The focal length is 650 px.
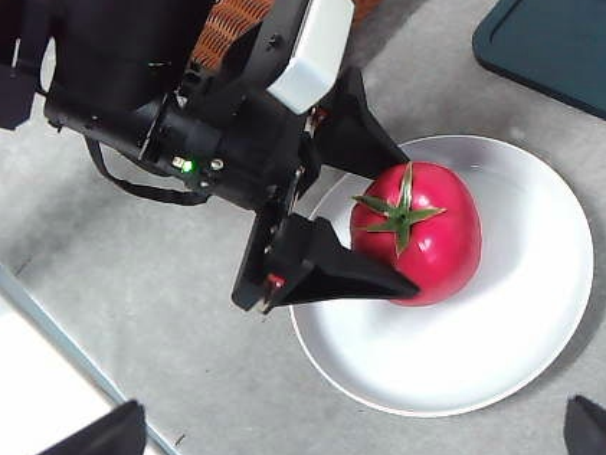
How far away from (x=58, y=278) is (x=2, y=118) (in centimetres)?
26.1

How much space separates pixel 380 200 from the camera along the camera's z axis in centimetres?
34.6

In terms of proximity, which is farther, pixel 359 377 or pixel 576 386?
pixel 359 377

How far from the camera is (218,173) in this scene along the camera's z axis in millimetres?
305

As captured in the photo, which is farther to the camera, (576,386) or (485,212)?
(485,212)

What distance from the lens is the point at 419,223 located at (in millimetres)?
337

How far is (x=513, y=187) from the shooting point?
402 mm

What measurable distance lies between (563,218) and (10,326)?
41.5 cm

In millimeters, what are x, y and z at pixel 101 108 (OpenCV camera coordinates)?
(-84, -49, 284)

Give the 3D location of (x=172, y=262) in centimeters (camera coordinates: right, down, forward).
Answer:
(-9.7, 2.7, 49.2)

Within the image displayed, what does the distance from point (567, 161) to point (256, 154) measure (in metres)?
0.213

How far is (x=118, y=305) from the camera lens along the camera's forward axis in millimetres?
492

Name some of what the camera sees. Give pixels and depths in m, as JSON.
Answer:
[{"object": "glossy red tomato", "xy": [439, 244], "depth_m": 0.335}, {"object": "white round plate", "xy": [531, 294], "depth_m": 0.366}]

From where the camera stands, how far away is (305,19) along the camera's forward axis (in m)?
0.262

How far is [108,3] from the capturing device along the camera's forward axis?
0.240 meters

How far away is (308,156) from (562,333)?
0.548 ft

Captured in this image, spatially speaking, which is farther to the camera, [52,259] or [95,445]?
[52,259]

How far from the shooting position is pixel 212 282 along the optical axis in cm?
46.8
